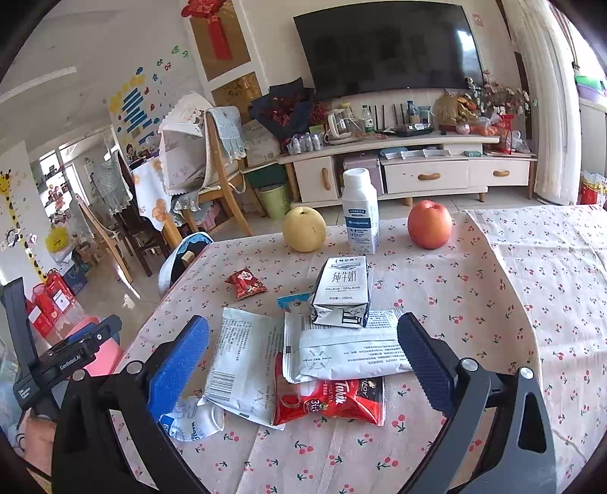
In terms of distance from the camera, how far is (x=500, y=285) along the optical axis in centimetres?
22.6

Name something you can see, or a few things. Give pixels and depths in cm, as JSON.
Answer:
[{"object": "flattened milk carton", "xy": [343, 293], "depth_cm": 23.1}]

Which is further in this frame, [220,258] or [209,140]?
[209,140]

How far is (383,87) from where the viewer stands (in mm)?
1191

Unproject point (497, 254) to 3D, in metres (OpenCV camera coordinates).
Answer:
(0.276, 0.004, 0.251)

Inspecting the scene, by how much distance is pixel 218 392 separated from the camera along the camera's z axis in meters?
0.19

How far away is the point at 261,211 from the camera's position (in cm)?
182.8

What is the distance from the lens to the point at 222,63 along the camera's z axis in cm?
129.7

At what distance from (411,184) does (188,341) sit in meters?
1.45

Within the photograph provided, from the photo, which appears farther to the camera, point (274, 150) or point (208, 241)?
point (274, 150)

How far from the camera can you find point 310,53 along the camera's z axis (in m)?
1.14

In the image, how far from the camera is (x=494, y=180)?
3.557 ft

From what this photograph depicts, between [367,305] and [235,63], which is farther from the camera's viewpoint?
[235,63]

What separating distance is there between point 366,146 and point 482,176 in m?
0.78

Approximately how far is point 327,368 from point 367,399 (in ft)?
0.16

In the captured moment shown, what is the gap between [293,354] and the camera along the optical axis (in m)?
0.21

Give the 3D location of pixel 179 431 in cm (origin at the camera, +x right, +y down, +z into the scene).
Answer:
(-13.4, 19.1, 16.6)

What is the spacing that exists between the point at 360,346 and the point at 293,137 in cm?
140.4
